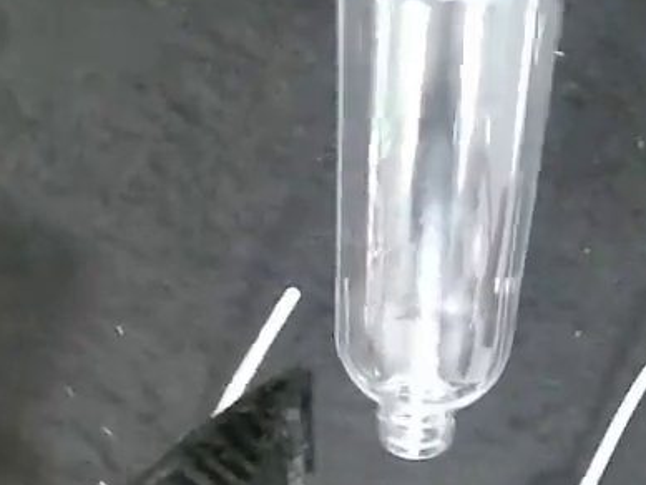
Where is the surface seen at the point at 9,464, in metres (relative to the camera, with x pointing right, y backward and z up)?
(-0.095, -0.234, -0.068)

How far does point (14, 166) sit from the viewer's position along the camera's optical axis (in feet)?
0.625

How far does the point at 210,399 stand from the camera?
21.6 centimetres

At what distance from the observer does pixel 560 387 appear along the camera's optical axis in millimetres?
203

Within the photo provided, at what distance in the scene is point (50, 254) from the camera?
0.200m

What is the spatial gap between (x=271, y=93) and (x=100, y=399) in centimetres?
10.4

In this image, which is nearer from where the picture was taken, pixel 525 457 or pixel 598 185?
pixel 598 185

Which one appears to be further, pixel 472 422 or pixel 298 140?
pixel 472 422

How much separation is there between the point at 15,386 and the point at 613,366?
168mm

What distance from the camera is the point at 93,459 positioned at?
23.0 cm

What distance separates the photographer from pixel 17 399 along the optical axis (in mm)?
222

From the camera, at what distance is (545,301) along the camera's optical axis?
0.191 metres

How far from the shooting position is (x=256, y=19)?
16.9 centimetres

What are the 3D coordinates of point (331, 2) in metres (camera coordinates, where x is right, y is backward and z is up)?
(0.002, -0.165, 0.051)

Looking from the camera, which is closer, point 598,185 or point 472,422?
point 598,185

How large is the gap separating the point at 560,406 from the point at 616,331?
0.091 ft

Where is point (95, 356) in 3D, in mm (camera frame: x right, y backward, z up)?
(-63, -213, -32)

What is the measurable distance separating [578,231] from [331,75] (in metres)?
0.071

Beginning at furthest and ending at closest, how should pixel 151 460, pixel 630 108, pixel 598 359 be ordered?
pixel 151 460 → pixel 598 359 → pixel 630 108

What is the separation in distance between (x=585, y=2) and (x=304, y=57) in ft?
0.201

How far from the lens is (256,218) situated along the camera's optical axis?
19.0 centimetres

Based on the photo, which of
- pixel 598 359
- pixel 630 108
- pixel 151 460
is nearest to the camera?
pixel 630 108
